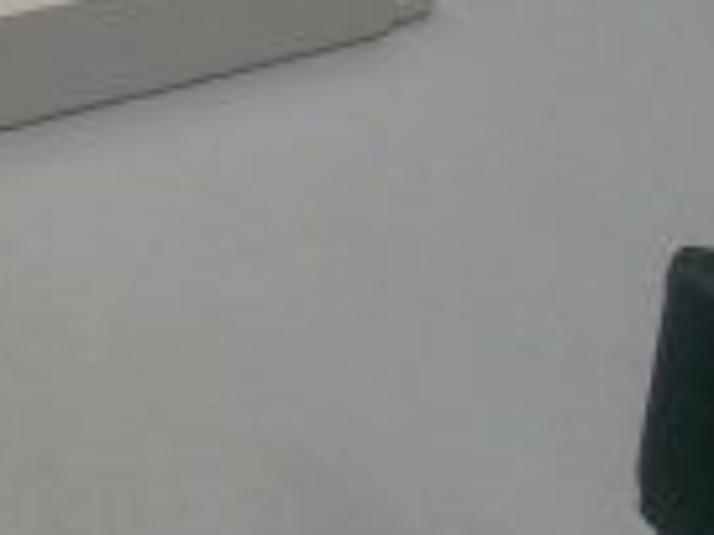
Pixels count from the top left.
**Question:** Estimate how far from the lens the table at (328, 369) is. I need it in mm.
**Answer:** 230 mm

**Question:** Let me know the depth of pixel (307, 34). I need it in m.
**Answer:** 0.309 m

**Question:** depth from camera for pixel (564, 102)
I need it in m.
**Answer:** 0.325 m

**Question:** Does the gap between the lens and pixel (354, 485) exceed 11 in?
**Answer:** no

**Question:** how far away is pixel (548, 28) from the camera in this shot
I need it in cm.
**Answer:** 35.4 cm

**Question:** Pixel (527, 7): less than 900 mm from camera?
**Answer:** yes

